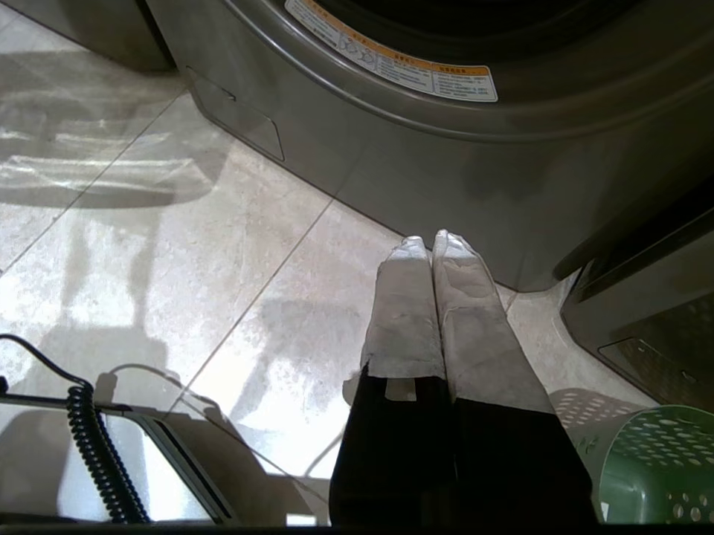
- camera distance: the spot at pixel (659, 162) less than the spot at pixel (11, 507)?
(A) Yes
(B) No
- A
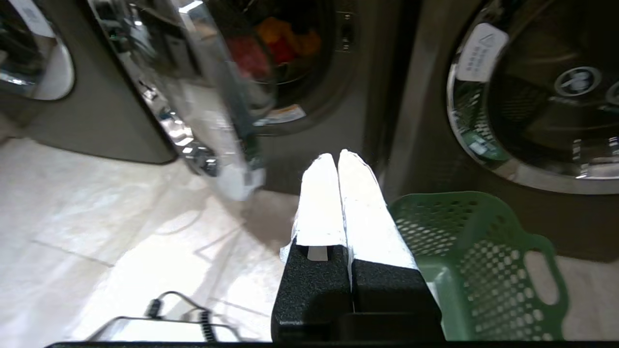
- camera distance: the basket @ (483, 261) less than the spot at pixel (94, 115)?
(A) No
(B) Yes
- B
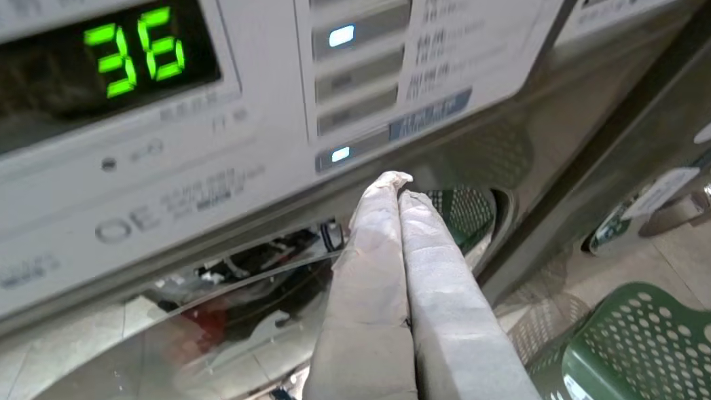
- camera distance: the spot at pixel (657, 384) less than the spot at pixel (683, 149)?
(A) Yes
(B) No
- B
